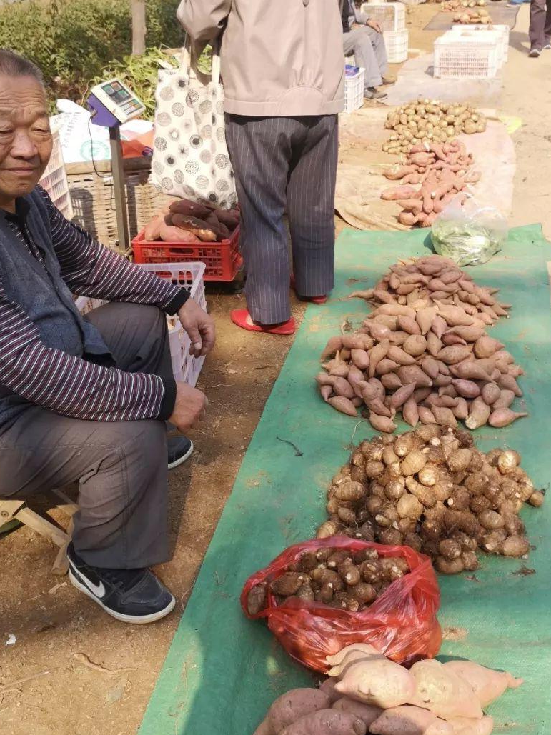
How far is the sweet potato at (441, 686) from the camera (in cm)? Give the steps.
Endpoints: (410, 673), (482, 711)
Real size ≈ 18.8 cm
Size in pixels = sqrt((482 - 410)^2 + (711 - 673)^2) = 81 px
Focal length ≈ 750 px
Distance = focal length * real size / size in pixels = 750 * 18.8 / 81 = 174.1 cm
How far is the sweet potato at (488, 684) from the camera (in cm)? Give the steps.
Endpoints: (451, 660), (490, 704)
Real size ≈ 14.5 cm
Size in pixels = sqrt((490 - 451)^2 + (704 - 660)^2) = 59 px
Distance = focal length * real size / size in pixels = 750 * 14.5 / 59 = 184.3 cm
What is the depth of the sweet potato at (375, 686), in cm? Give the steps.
Endpoints: (345, 670), (414, 695)
Real size ≈ 16.3 cm
Size in pixels = sqrt((414 - 345)^2 + (695 - 670)^2) = 73 px
Distance = focal length * real size / size in pixels = 750 * 16.3 / 73 = 167.5 cm
